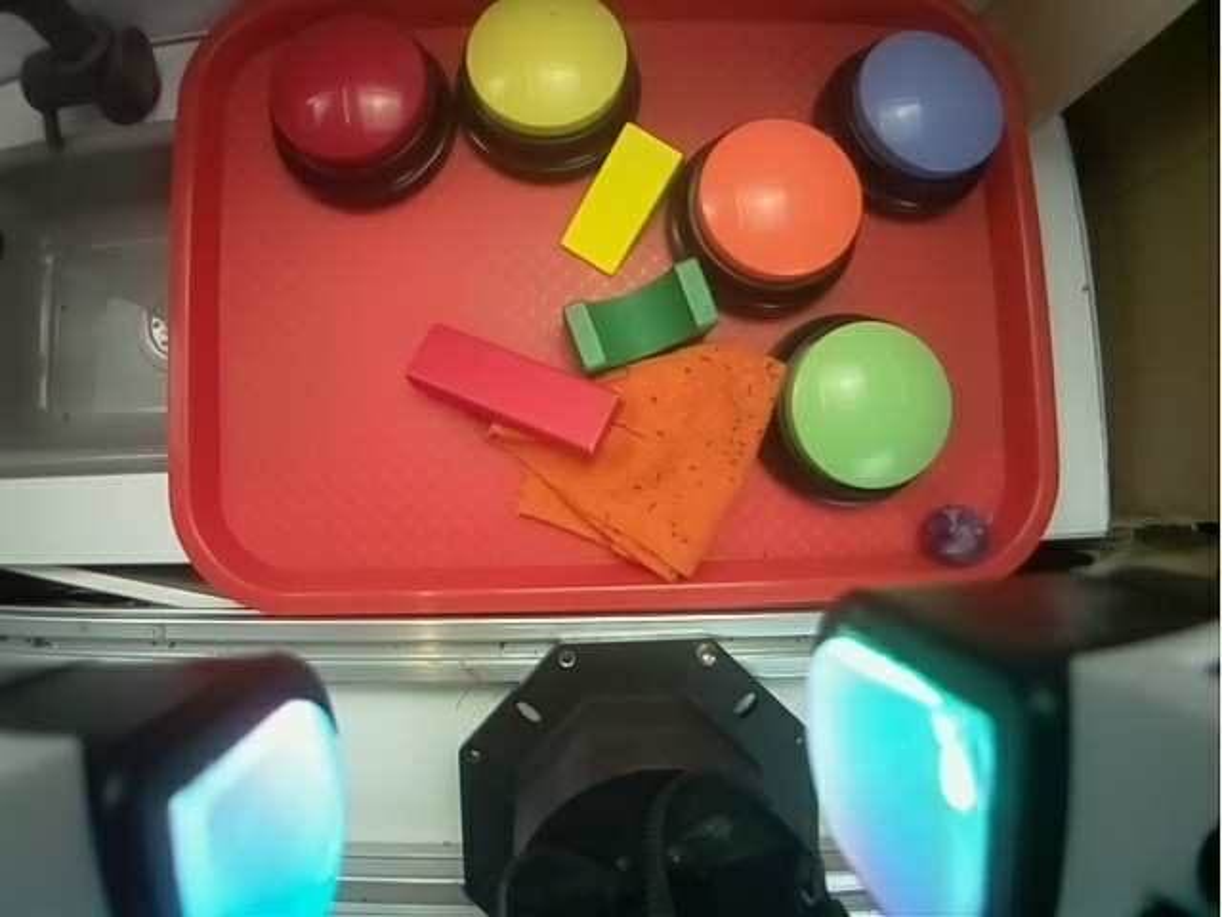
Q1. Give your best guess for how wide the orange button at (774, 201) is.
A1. 71 mm.

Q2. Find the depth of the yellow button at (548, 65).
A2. 256 mm.

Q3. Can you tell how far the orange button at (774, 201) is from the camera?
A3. 256 mm.

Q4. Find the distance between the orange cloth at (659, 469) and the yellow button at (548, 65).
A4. 175 mm.

